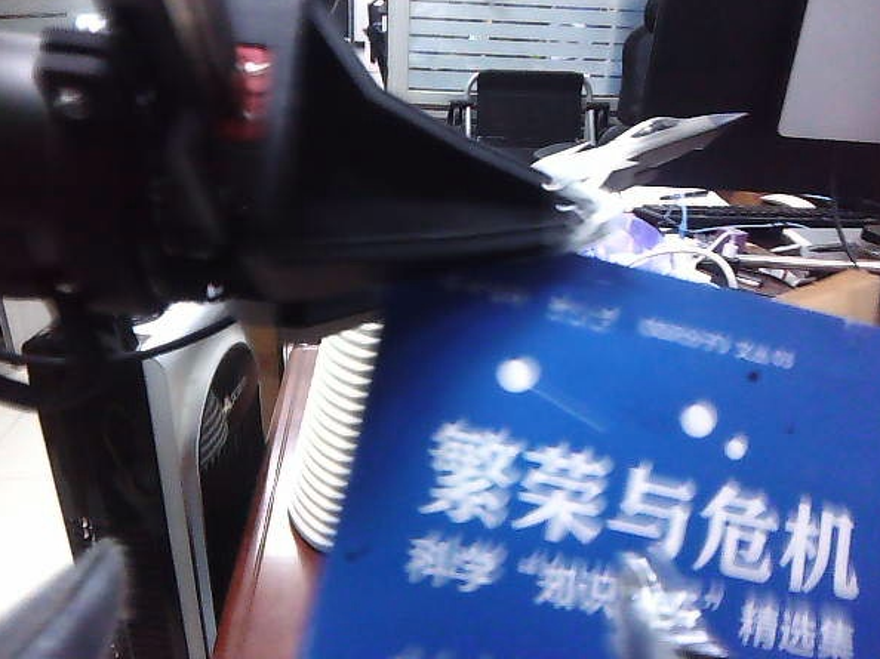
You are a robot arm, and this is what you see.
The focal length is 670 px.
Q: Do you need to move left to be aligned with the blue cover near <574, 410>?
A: no
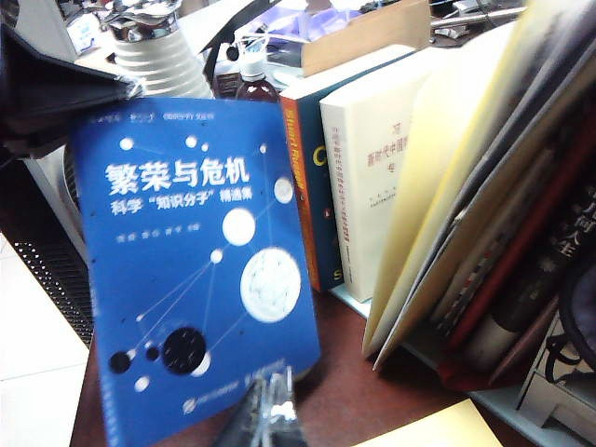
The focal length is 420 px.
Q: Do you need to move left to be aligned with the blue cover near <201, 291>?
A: yes
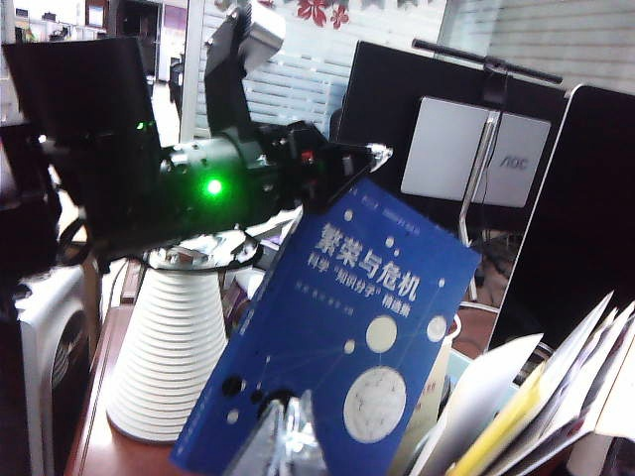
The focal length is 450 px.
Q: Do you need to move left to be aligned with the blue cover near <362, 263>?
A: no
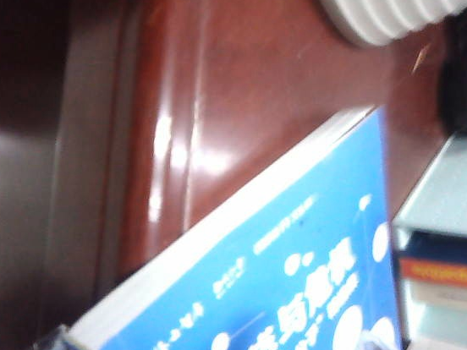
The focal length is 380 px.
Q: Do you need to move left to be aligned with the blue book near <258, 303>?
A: no
